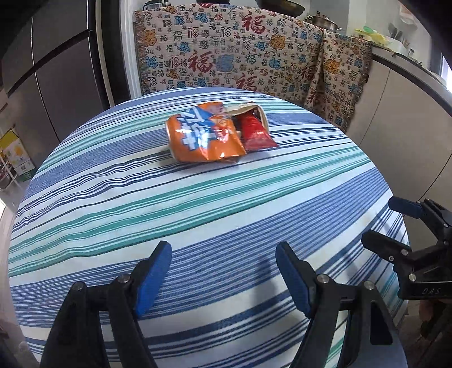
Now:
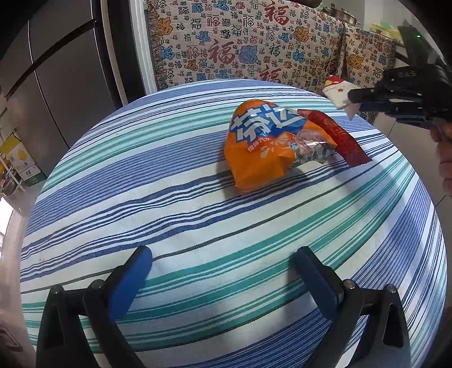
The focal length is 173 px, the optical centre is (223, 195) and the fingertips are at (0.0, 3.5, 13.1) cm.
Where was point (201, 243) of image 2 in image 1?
[120, 194]
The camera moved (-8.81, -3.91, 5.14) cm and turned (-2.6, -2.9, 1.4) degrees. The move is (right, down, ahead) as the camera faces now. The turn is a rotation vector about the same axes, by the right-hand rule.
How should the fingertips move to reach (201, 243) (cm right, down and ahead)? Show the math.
In image 1: (120, 194)
Lens distortion: too large to triangulate
Depth ≈ 11.9 cm
Right of the camera = (x - centre x) × depth / focal length = (201 - 223) × 11.9 / 173 = -1.5 cm
Down from the camera = (y - centre y) × depth / focal length = (243 - 195) × 11.9 / 173 = 3.3 cm
From the fingertips = (right, down, depth) - fingertips = (-1.5, 3.3, 11.9) - (0.0, 3.5, 13.1) = (-1.5, -0.2, -1.2) cm
Between the fingers? yes
